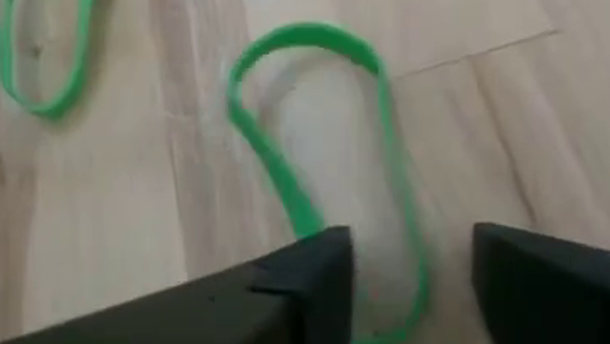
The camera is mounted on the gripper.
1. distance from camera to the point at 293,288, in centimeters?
Roughly 6.6 centimeters.
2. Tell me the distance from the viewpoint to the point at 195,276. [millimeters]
114 millimeters from the camera.
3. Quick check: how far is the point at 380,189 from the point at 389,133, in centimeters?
About 1.2 centimeters.
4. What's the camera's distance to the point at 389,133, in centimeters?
That's 11.3 centimeters.
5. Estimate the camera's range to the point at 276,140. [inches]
Roughly 4.7 inches.
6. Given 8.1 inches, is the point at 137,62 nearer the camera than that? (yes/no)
yes
